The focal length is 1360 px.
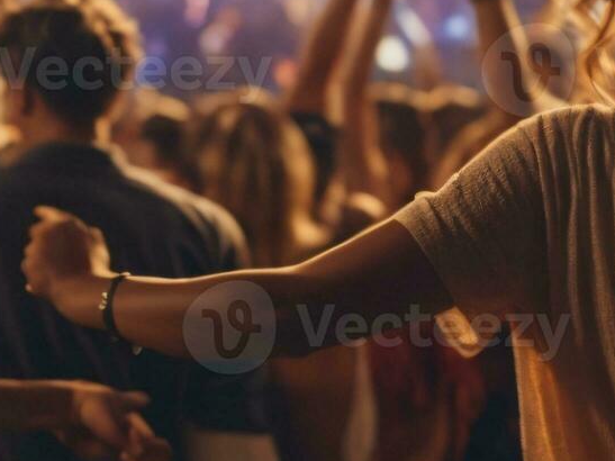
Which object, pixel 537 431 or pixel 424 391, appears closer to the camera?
pixel 537 431

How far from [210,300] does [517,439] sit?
179cm

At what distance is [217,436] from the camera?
2.71 m

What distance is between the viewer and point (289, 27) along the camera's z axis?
952 centimetres

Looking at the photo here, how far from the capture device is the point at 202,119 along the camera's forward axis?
11.3 feet

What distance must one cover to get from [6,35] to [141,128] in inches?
57.4

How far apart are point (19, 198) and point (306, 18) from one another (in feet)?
23.6

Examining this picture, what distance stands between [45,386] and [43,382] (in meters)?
0.03

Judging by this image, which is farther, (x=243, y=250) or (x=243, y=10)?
(x=243, y=10)

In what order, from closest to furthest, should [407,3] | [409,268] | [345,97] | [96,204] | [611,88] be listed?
[409,268]
[611,88]
[96,204]
[345,97]
[407,3]

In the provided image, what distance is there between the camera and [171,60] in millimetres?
9947

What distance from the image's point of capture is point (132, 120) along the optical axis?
5.33 m

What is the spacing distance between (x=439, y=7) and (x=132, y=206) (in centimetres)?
825

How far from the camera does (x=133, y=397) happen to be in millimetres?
2069

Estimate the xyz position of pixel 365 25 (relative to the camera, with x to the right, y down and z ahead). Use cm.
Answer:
(17, -58, 384)

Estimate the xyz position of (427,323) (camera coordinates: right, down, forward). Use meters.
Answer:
(0.28, 0.21, 3.19)

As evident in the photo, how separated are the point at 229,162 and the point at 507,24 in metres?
0.86

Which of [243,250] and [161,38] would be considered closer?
[243,250]

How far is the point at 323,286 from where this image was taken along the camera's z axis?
140 cm

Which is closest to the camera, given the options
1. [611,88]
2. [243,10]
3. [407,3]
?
[611,88]

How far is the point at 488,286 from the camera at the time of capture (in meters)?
1.44

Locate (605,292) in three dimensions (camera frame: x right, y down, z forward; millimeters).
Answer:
(314, 66, 1422)

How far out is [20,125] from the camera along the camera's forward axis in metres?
2.63
